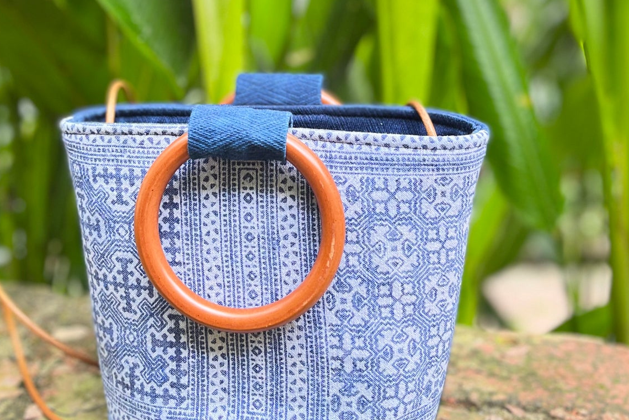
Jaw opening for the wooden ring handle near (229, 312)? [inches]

roughly 3.9 in

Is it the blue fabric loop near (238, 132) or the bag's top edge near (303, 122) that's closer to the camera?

the blue fabric loop

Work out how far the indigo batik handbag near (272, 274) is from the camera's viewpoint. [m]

roughly 0.519 m

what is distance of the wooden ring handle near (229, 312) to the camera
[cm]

roughly 51.3 cm

